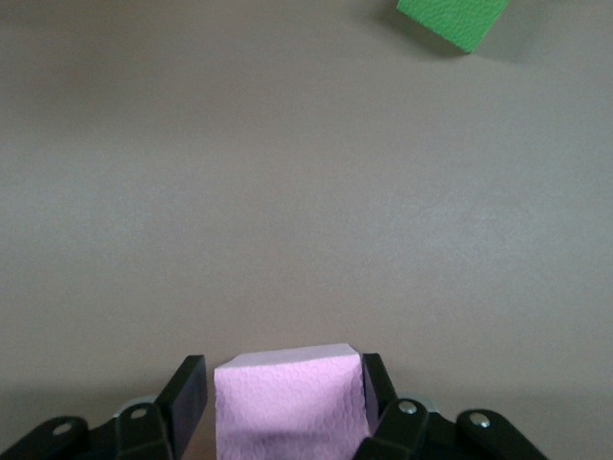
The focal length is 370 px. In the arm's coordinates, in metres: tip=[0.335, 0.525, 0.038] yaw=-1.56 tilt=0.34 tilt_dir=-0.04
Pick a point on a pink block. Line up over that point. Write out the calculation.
Pink block: at (288, 404)
Going straight down, the gripper lands at: (284, 366)
Error right in the picture ≈ 0.002 m
Error up in the picture ≈ -0.012 m
Picture right, in the arm's axes = (cos(yaw), sin(yaw)) = (cos(-1.56), sin(-1.56)) = (0.011, -1.000)
Picture up, in the arm's axes = (-sin(yaw), cos(yaw)) = (1.000, 0.011)
Move = error right * picture right + error up * picture up = 0.002 * (0.011, -1.000) + (-0.012) * (1.000, 0.011) = (-0.012, -0.002) m
Target = tip + move = (0.335, 0.525) + (-0.012, -0.002) = (0.323, 0.523) m
Length of the move = sqrt((-0.012)^2 + (-0.002)^2) = 0.012 m
Already lined up (within 0.02 m)? 0.012 < 0.02, so yes
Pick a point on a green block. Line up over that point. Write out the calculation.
Green block: at (463, 21)
Going straight down, the gripper lands at: (284, 366)
Error right in the picture ≈ 0.112 m
Error up in the picture ≈ 0.201 m
Picture right, in the arm's axes = (cos(yaw), sin(yaw)) = (cos(-1.56), sin(-1.56)) = (0.011, -1.000)
Picture up, in the arm's axes = (-sin(yaw), cos(yaw)) = (1.000, 0.011)
Move = error right * picture right + error up * picture up = 0.112 * (0.011, -1.000) + 0.201 * (1.000, 0.011) = (0.202, -0.110) m
Target = tip + move = (0.335, 0.525) + (0.202, -0.110) = (0.537, 0.415) m
Length of the move = sqrt(0.202^2 + (-0.110)^2) = 0.230 m
Already lined up (within 0.02 m)? 0.230 >= 0.02, so no
